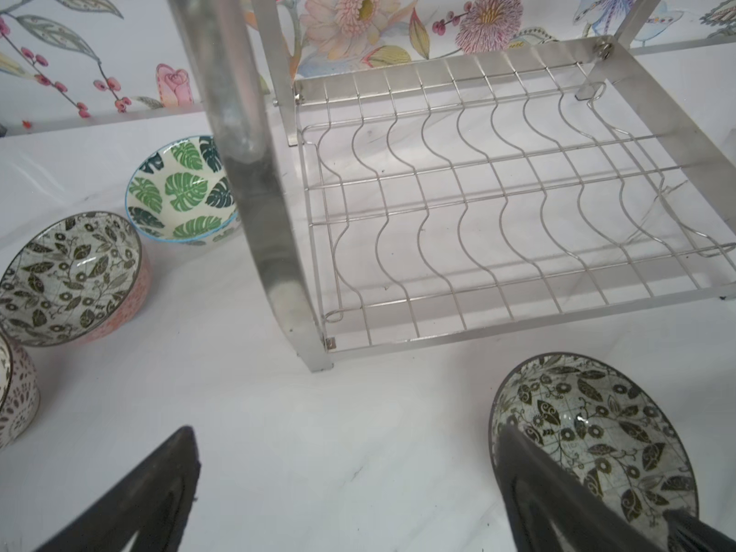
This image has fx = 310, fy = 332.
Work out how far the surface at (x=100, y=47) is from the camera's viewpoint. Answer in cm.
36 cm.

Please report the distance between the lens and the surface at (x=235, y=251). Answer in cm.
32 cm.

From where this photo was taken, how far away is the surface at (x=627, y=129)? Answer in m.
0.38 m.

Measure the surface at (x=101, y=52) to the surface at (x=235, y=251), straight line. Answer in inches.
13 in.

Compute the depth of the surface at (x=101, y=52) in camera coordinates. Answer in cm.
37 cm.

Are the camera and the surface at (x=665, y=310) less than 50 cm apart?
Yes.

